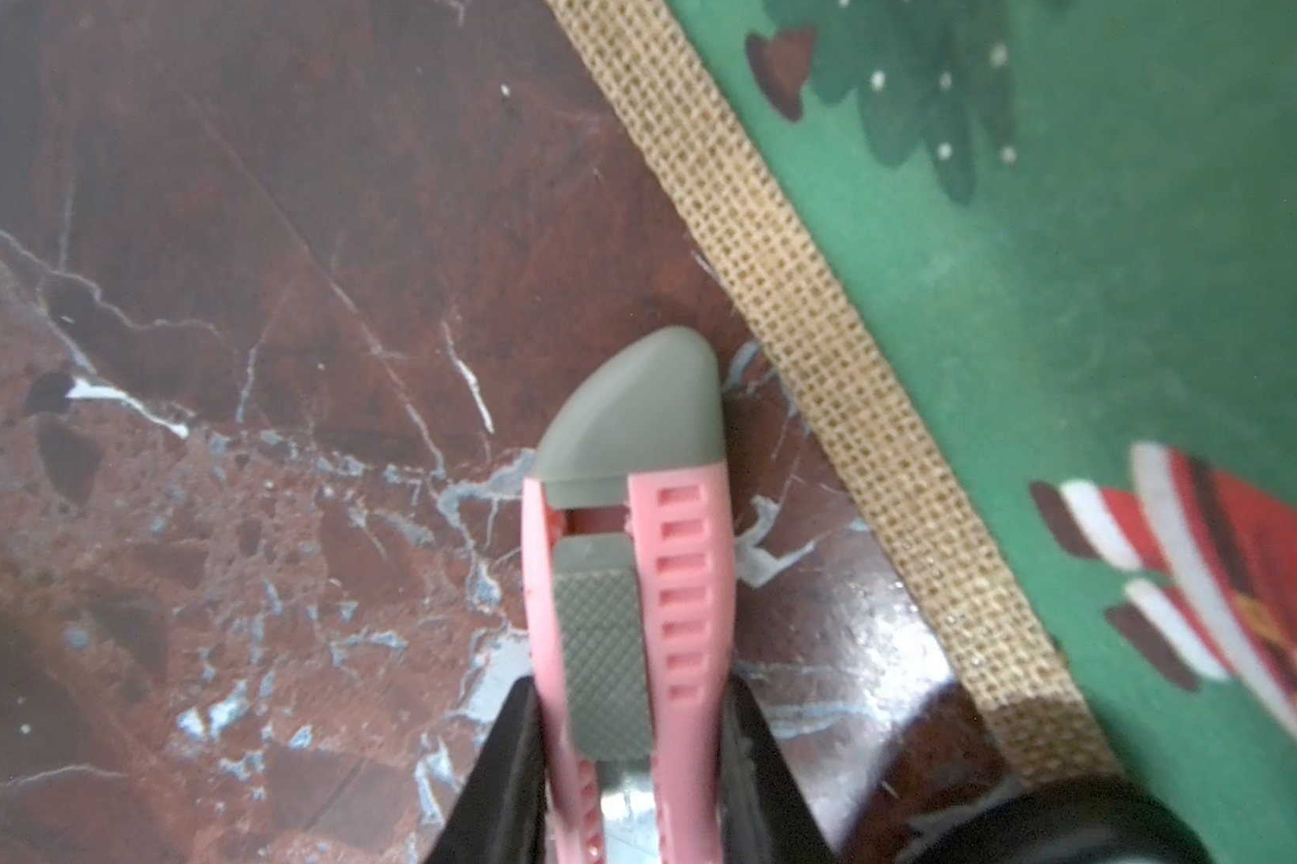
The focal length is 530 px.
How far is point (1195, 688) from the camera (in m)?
0.072
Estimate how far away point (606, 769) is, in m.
0.087
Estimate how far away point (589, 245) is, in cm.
9.0
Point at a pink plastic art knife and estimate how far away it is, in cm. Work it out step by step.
Position in the image: (631, 587)
Edges: (527, 615), (734, 604)
Apparent size = sqrt((734 - 527)^2 + (615 - 604)^2) = 207 px
Physical size: about 3.1 cm
Distance from the camera = focal length * physical size / apparent size = 530 * 3.1 / 207 = 7.9 cm
